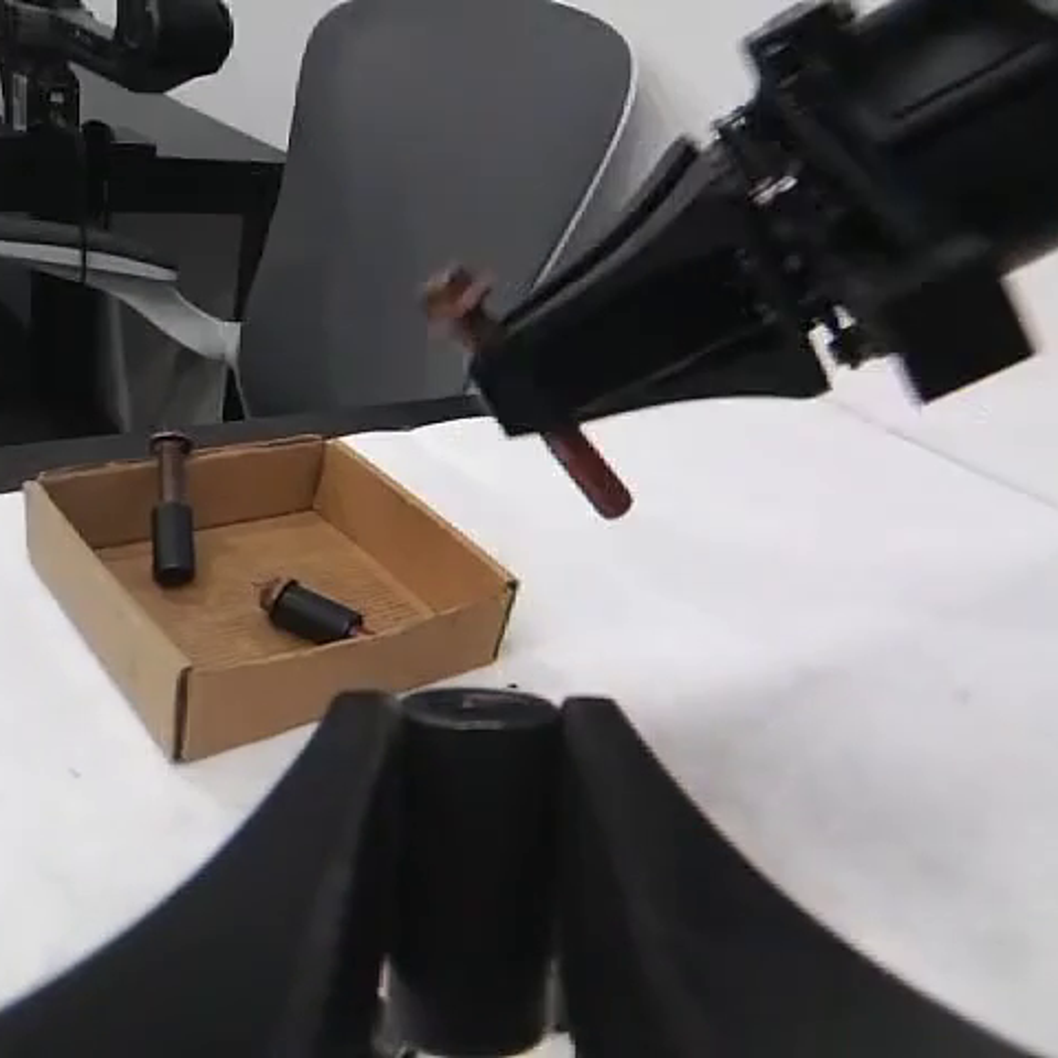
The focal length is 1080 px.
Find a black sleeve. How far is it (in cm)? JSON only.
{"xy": [470, 862], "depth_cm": 10.0}
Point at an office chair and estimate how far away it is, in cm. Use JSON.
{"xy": [419, 199], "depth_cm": 106.6}
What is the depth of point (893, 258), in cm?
21.8
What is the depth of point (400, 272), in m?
1.076
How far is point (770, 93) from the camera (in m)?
0.221
